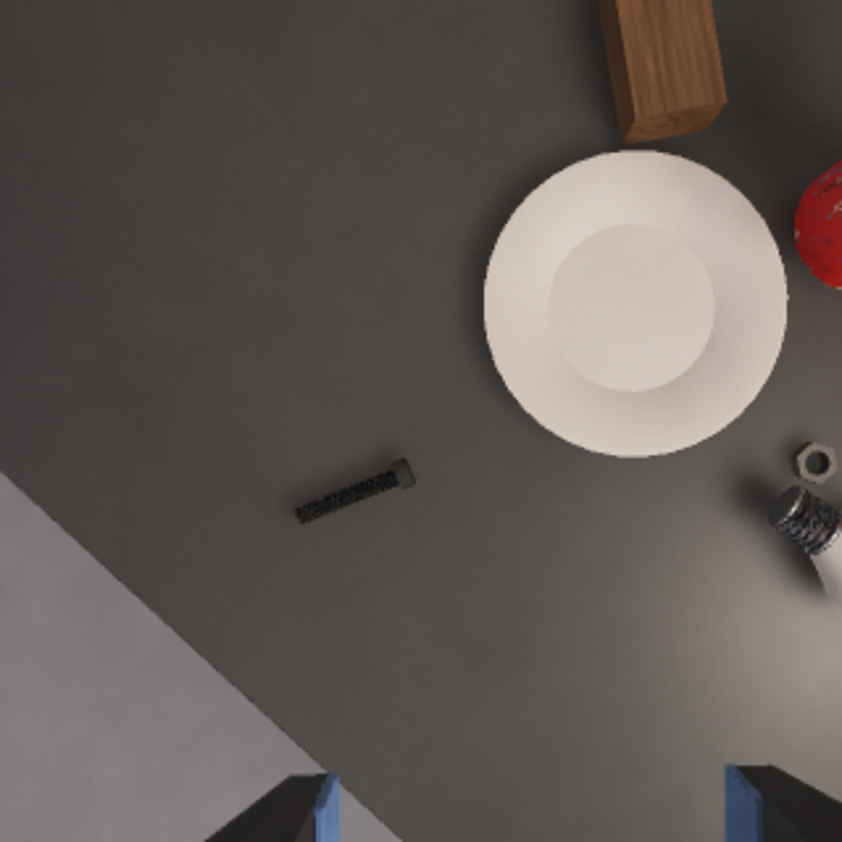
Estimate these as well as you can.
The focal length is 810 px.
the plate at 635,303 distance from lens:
424 millimeters
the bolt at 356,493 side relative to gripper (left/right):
left
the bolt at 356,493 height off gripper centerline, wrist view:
42 millimeters up
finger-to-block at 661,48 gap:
368 millimeters
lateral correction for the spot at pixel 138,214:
185 millimeters to the left
